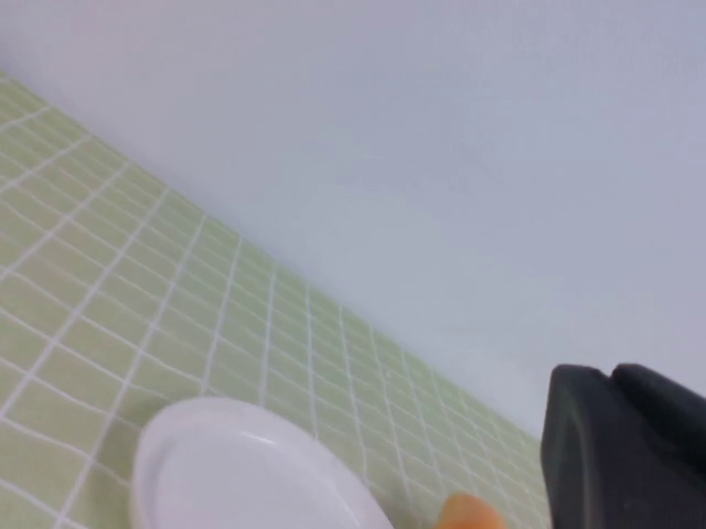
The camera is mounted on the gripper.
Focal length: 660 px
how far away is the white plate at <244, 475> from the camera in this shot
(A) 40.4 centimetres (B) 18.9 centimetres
(A) 40.4 centimetres
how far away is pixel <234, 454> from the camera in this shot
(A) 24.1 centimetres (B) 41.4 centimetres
(B) 41.4 centimetres
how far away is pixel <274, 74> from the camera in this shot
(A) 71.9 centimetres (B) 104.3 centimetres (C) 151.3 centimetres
(A) 71.9 centimetres
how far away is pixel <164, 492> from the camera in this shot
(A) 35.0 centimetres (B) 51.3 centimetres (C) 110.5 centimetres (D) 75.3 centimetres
(A) 35.0 centimetres
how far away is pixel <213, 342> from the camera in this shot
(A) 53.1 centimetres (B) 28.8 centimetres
(A) 53.1 centimetres
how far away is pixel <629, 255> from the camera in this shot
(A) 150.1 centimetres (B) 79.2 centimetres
(B) 79.2 centimetres
